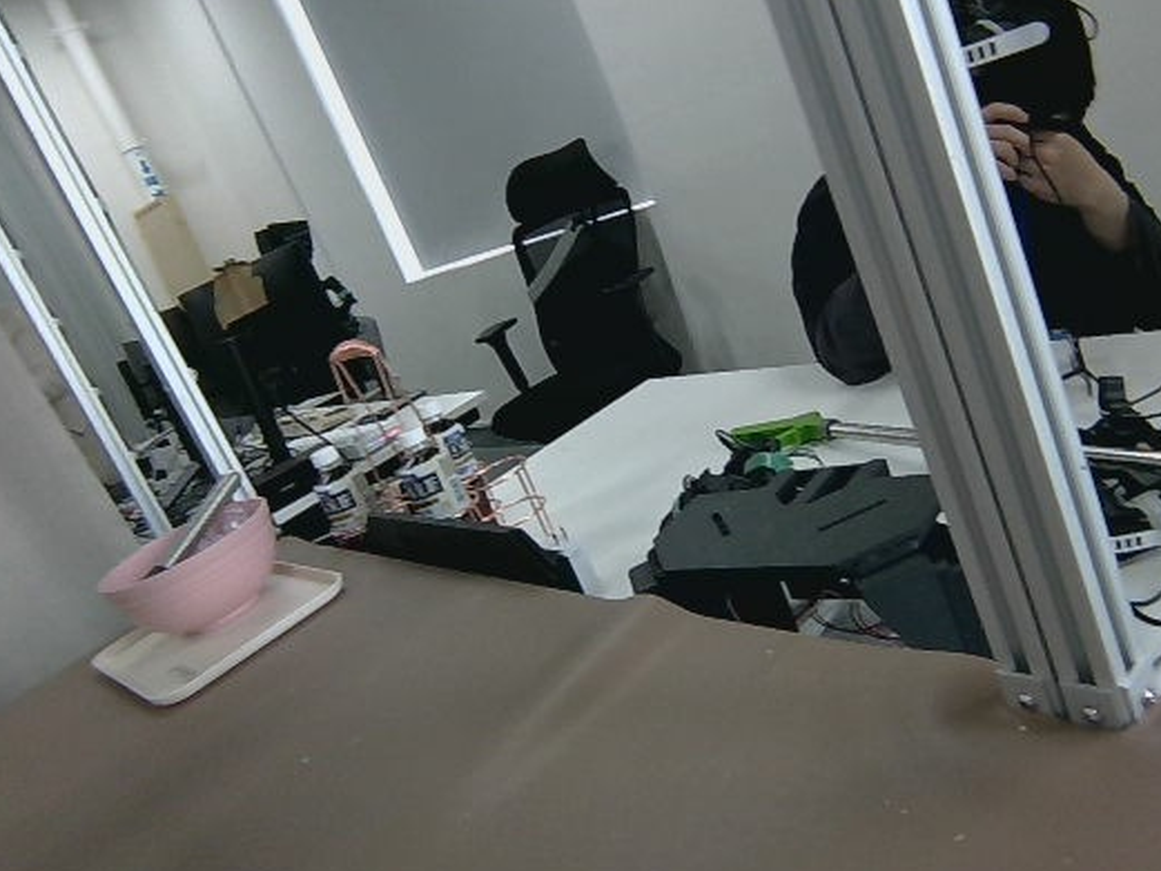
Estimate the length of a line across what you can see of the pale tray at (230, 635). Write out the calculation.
Physical span ≈ 25.9 cm
Edge pixels: (117, 685), (344, 580)
Span in pixels = sqrt((344 - 117)^2 + (685 - 580)^2) = 250 px
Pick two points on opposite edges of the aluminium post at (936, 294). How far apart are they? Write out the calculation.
Physical span ≈ 6.8 cm
Edge pixels: (873, 316), (1027, 263)
Span in pixels = sqrt((1027 - 873)^2 + (316 - 263)^2) = 163 px
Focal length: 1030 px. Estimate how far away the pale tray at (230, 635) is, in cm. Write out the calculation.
Distance from the camera = focal length * physical span / span in pixels = 1030 * 25.9 / 250 = 106.7 cm
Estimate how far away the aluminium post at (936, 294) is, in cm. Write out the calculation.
Distance from the camera = focal length * physical span / span in pixels = 1030 * 6.8 / 163 = 43.0 cm
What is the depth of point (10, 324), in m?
1.82
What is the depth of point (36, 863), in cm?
80.7
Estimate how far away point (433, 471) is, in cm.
117.2
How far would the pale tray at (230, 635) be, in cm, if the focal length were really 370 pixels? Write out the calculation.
Distance from the camera = focal length * physical span / span in pixels = 370 * 25.9 / 250 = 38.3 cm
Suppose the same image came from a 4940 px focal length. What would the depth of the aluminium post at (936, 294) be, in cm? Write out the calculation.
Distance from the camera = focal length * physical span / span in pixels = 4940 * 6.8 / 163 = 206.1 cm
